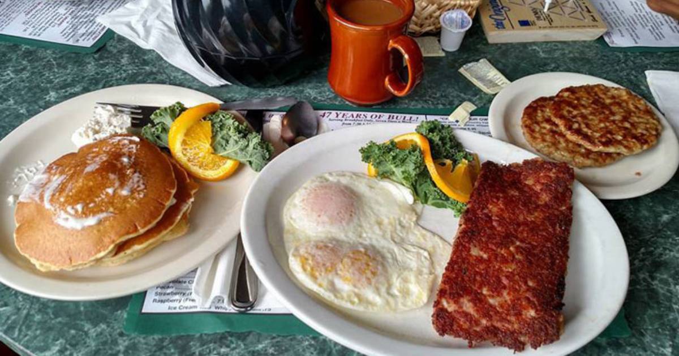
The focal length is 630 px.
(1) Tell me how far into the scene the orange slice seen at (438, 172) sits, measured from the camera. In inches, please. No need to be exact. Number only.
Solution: 18
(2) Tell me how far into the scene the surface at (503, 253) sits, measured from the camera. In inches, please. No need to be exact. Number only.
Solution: 16
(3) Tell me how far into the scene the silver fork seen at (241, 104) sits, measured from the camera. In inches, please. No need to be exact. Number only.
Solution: 20
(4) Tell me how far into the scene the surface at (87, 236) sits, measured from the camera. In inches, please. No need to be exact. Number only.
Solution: 16
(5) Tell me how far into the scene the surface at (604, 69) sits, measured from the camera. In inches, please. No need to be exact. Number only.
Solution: 24
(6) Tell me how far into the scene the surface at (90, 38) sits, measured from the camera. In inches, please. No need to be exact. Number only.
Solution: 24
